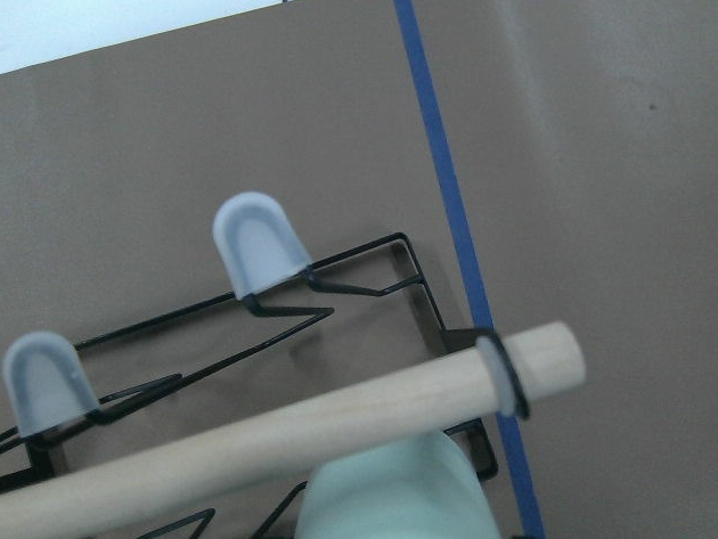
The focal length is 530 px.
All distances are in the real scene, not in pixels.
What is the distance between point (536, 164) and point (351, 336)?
0.459 feet

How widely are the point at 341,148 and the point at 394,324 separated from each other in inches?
4.13

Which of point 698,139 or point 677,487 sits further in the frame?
point 698,139

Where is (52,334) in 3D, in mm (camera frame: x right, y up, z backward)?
(-175, -37, -302)

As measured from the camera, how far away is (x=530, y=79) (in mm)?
301

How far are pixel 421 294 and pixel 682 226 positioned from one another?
0.475 feet

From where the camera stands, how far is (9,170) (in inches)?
12.55

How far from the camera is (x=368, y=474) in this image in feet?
0.487

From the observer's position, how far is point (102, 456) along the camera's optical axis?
0.288 metres

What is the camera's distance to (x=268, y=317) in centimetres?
29.2

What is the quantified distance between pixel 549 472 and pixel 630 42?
0.793ft

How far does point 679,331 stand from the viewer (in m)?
0.276

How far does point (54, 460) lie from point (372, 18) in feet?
1.015

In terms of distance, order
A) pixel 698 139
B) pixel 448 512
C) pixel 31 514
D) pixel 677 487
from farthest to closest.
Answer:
pixel 698 139 > pixel 677 487 > pixel 448 512 > pixel 31 514

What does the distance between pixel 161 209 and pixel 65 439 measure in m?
0.138

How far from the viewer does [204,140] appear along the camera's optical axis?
1.022 ft

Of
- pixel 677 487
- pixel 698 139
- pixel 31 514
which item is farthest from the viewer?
pixel 698 139

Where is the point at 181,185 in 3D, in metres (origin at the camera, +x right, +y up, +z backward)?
(-0.103, 0.049, -0.309)

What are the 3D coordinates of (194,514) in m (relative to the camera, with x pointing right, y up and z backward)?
(-0.087, -0.130, -0.279)

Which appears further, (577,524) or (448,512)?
(577,524)

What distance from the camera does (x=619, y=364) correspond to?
276 mm

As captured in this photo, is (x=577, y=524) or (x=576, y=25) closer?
(x=577, y=524)

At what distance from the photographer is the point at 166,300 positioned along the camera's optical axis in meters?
0.300
